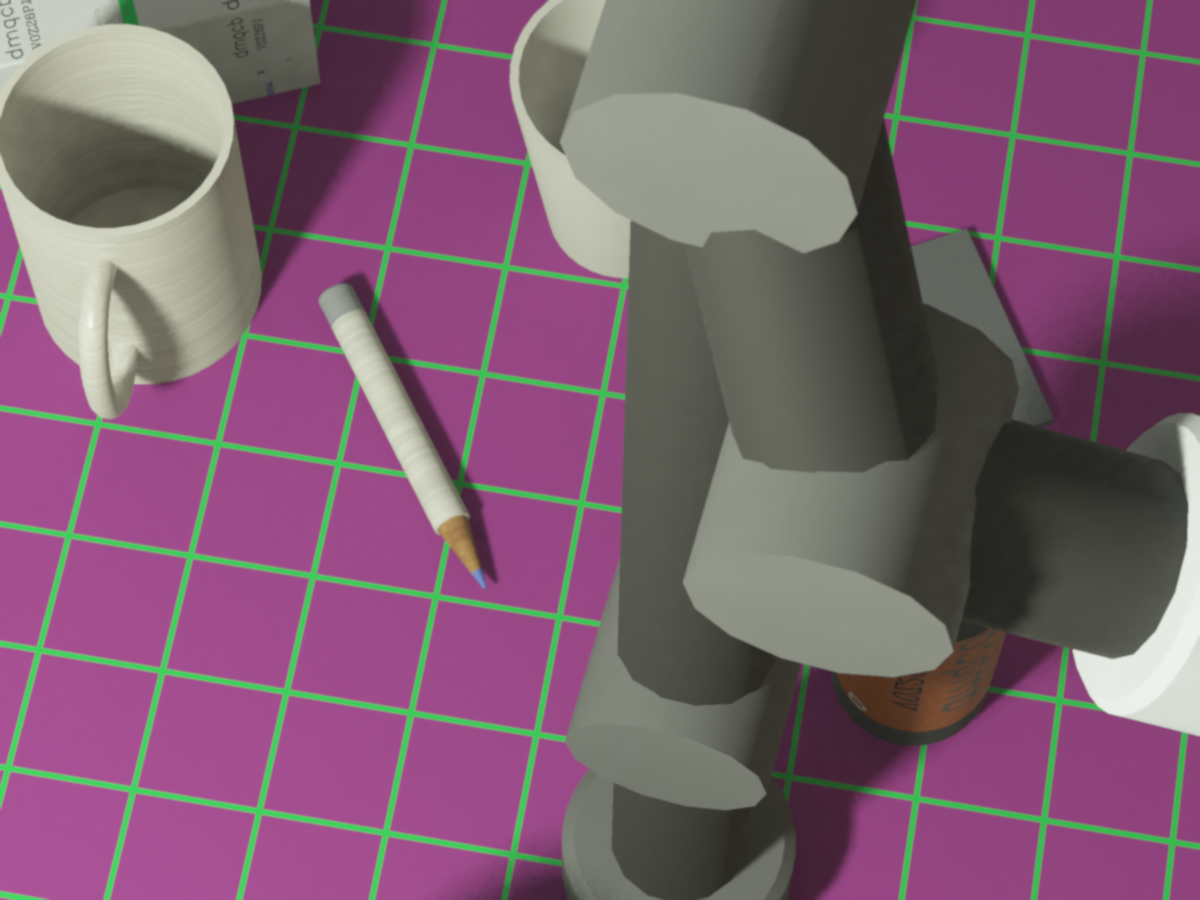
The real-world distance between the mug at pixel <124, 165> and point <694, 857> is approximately 0.4 m.
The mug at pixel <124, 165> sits 1.3 m from the camera.
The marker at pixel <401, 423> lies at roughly 1.2 m from the camera.
